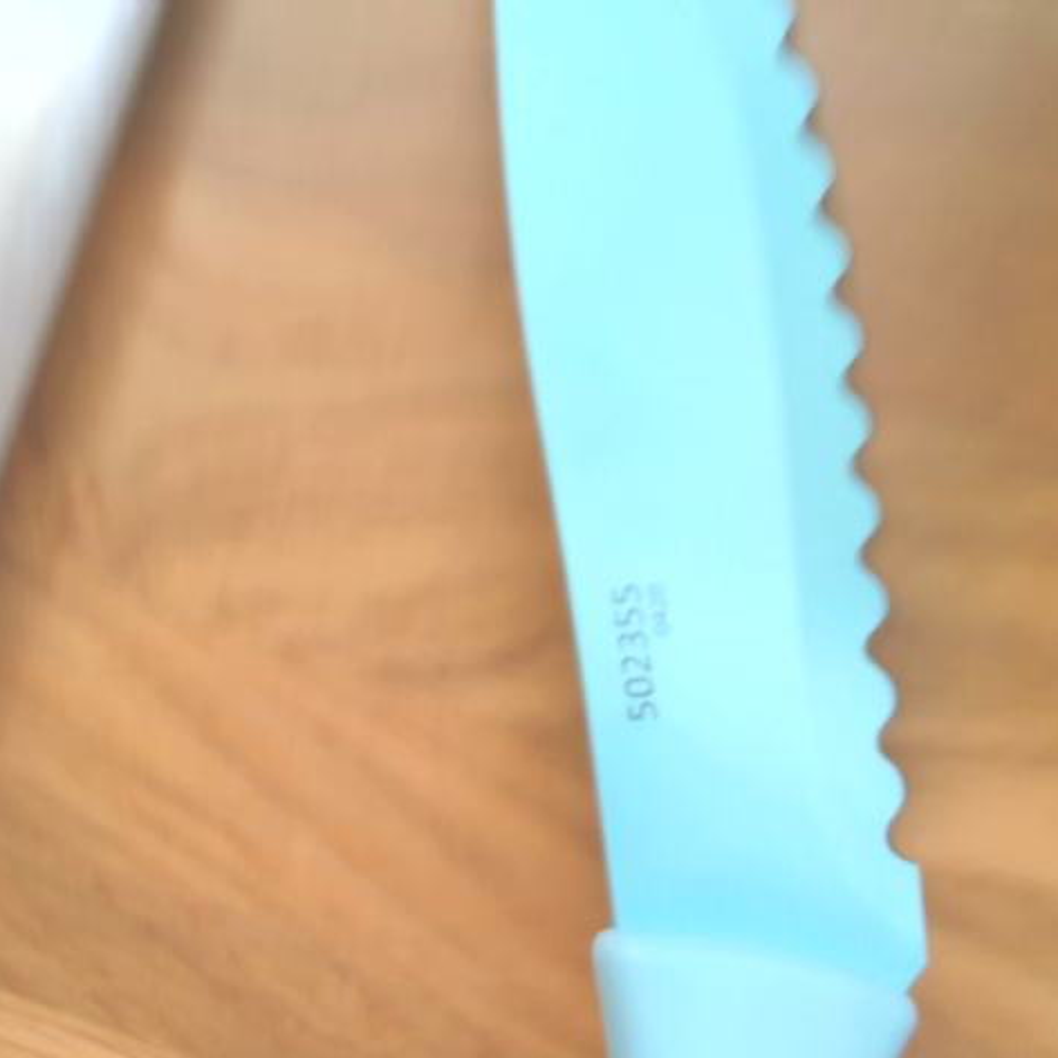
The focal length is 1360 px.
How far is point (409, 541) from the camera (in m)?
0.166
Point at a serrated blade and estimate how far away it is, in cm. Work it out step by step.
Pixel: (716, 516)
Opposite edges: (563, 552), (877, 516)
Size in the image = sqrt((877 - 563)**2 + (552 - 516)**2) = 316 px
True size ~ 3.7 cm
Distance from the camera = focal length * true size / size in the image = 1360 * 3.7 / 316 = 15.9 cm
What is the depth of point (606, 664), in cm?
15.4
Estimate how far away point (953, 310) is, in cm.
16.5
